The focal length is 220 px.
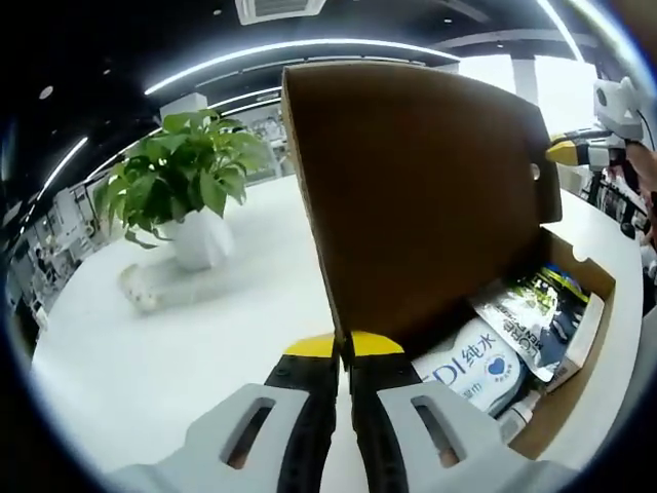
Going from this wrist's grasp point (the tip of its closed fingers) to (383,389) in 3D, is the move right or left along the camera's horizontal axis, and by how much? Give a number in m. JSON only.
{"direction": "right", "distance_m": 0.017}

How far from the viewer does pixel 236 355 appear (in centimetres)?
22.0

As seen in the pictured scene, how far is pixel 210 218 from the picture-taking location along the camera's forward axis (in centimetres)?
35.8

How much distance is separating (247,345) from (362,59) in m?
6.32

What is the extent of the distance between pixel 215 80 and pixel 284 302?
5760 millimetres

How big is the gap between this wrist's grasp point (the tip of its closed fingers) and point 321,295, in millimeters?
178

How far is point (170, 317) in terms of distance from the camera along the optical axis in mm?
275

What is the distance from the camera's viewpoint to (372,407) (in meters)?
0.05

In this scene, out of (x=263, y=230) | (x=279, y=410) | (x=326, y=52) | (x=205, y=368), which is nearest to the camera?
(x=279, y=410)

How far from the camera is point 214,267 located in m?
0.39

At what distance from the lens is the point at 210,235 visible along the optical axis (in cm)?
36.8

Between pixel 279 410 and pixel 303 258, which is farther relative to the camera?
pixel 303 258

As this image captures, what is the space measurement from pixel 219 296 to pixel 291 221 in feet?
0.84

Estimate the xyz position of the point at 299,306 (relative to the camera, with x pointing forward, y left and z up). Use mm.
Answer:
(285, 53, -94)

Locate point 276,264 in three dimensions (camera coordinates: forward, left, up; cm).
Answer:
(37.5, 10.8, -4.8)

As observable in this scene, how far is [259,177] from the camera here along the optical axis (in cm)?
240.4

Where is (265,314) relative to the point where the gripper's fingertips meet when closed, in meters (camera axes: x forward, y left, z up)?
(0.153, 0.098, -0.056)

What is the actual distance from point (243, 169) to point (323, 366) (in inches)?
16.71

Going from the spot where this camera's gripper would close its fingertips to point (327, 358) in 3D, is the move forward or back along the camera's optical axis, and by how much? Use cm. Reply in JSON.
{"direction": "back", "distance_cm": 4.3}

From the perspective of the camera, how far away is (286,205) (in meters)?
0.61

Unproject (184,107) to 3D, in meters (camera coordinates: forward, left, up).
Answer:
(3.494, 3.648, 3.095)

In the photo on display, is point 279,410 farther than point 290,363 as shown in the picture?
No

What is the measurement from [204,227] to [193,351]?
224 millimetres

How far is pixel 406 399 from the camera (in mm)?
50

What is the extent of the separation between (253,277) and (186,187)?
0.19 meters

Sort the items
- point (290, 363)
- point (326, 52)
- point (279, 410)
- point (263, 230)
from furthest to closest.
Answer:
point (326, 52) > point (263, 230) > point (290, 363) > point (279, 410)

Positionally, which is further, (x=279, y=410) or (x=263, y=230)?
(x=263, y=230)
